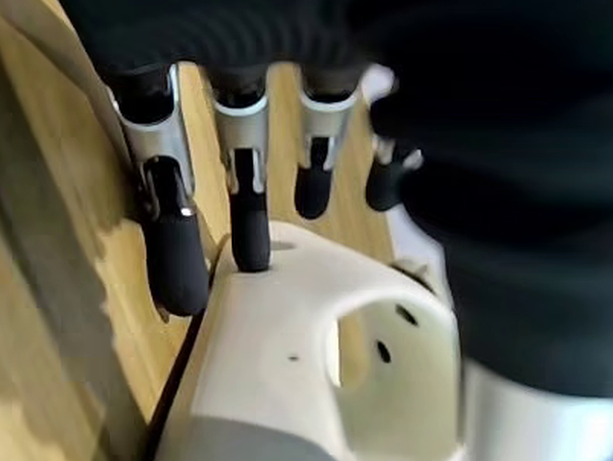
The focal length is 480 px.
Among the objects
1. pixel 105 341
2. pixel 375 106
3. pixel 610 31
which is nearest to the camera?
pixel 610 31

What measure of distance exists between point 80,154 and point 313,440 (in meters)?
0.08

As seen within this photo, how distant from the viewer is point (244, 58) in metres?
0.08

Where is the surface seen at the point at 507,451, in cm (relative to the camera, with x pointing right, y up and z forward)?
(3.1, -3.5, 7.0)

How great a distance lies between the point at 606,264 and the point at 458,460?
4.04 inches

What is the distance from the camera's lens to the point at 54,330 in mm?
82

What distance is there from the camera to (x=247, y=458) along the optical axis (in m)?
0.10

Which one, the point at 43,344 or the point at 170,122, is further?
the point at 170,122

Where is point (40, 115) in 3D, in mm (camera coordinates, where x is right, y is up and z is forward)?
(-50, 21, 92)

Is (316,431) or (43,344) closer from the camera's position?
(43,344)

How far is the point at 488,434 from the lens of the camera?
0.07m

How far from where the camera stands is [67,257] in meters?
0.09

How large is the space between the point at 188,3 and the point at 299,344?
88 mm

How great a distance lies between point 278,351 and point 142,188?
5.4 centimetres

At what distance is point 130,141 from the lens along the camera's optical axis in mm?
106

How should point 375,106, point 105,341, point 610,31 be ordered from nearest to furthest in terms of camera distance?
point 610,31 → point 375,106 → point 105,341

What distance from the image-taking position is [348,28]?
6.5 cm

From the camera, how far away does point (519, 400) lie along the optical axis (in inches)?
2.50

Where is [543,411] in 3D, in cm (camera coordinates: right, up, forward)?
(3.2, -2.5, 6.2)

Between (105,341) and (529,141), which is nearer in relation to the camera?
(529,141)

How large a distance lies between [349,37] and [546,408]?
0.06m

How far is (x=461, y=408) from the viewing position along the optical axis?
0.08m
